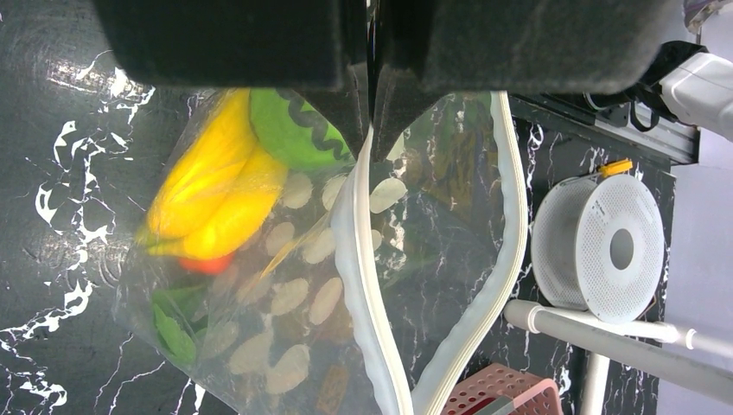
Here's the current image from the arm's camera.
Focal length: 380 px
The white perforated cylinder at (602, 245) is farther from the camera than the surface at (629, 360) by 5.2 inches.
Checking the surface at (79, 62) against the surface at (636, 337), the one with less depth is the surface at (79, 62).
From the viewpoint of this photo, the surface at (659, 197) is 25.8 inches away.
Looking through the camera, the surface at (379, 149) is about 5.0 inches away.
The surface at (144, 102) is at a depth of 12.1 inches.
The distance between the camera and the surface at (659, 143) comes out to 25.9 inches.
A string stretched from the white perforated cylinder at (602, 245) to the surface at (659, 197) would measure 11.5 inches.
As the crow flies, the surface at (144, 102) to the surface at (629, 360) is 19.0 inches.
